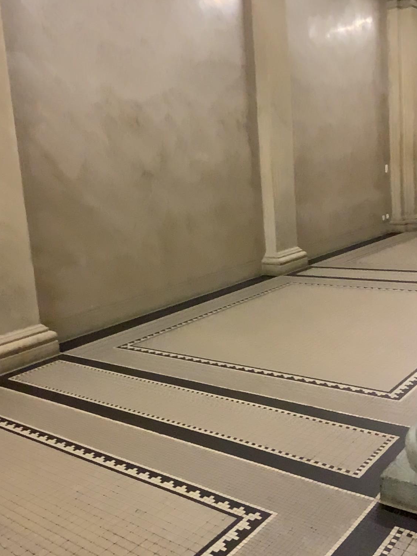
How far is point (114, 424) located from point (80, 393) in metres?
0.61

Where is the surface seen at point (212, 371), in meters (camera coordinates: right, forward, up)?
(0.02, 4.27, -0.67)

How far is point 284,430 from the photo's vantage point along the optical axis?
128 inches

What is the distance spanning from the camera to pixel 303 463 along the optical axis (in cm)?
286

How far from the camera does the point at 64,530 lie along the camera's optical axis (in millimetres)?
2452

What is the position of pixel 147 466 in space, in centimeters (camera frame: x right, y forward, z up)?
(-30, 295, -93)

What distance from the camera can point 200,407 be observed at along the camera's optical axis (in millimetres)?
3646

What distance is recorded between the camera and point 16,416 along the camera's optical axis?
12.1ft

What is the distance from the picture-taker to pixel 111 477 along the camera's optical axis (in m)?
2.85

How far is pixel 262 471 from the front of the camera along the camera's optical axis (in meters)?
2.82

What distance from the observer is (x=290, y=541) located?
227 cm

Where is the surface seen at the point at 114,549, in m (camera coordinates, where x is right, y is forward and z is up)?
(-0.36, 2.30, -1.04)

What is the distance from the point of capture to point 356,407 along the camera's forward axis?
3.44 meters
